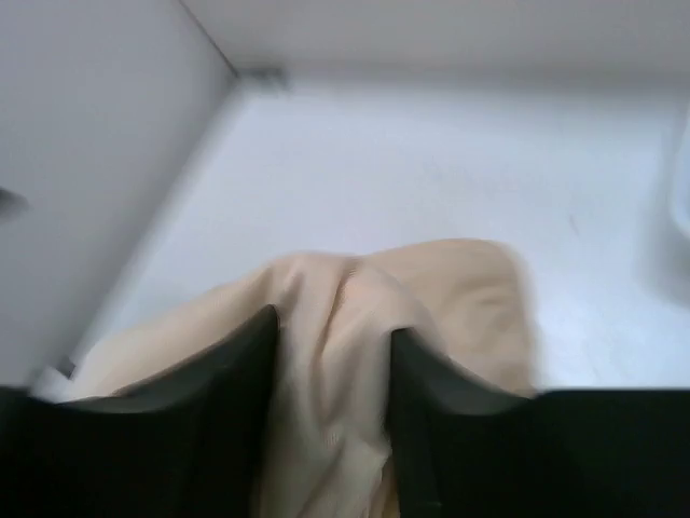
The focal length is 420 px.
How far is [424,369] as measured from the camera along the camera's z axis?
8.9cm

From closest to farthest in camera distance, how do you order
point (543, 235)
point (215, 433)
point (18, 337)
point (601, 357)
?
point (215, 433) → point (601, 357) → point (543, 235) → point (18, 337)

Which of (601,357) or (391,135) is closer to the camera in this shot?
(601,357)

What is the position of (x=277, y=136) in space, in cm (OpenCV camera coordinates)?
(-12.6, -24.0, 78.5)

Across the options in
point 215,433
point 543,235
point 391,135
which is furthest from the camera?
point 391,135

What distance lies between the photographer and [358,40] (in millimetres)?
709

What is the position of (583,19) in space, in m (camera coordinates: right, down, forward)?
(0.289, -0.298, 0.506)

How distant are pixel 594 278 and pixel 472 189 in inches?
7.52

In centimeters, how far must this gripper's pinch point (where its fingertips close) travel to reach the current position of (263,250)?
55.4

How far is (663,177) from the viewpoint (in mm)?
478

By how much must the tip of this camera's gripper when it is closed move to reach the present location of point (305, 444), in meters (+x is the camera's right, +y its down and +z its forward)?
(-0.004, 0.032, -0.035)

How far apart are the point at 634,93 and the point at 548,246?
233mm

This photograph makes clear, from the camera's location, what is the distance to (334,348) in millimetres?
121

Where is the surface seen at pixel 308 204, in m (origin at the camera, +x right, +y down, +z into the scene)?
(-0.059, -0.099, 0.686)

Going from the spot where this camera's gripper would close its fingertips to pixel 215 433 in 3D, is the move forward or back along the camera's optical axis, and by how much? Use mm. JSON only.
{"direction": "back", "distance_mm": 76}

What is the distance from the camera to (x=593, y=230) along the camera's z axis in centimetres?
48.9

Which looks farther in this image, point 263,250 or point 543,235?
point 263,250

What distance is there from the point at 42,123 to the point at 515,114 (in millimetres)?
749

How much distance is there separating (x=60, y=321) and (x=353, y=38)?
2.449ft

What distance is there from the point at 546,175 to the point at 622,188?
87 millimetres

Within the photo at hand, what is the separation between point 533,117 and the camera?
0.58 metres

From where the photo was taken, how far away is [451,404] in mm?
66

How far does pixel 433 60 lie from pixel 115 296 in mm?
713

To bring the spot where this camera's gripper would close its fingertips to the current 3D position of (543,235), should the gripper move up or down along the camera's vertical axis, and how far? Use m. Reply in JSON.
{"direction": "up", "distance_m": 0.053}

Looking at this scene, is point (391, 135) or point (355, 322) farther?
point (391, 135)

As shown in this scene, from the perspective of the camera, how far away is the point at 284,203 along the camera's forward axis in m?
0.71

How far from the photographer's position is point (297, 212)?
0.69m
